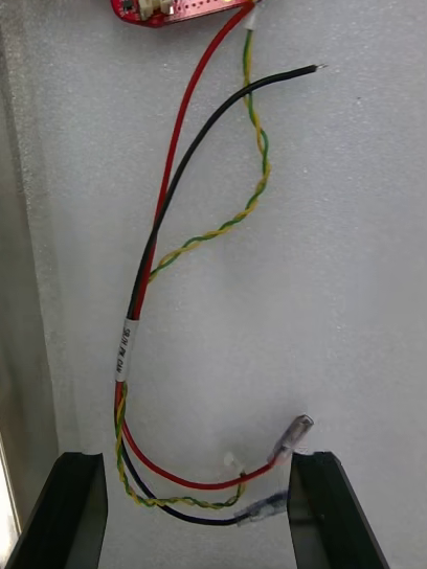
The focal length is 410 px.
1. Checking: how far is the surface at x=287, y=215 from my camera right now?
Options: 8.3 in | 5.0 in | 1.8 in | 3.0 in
5.0 in
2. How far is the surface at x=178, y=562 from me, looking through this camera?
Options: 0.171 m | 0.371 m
0.171 m
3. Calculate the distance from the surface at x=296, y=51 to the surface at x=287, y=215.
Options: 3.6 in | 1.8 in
1.8 in
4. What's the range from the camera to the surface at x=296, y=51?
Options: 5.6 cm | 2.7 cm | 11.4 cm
11.4 cm
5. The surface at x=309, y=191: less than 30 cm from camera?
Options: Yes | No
Yes
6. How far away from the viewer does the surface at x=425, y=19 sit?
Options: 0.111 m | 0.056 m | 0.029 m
0.111 m
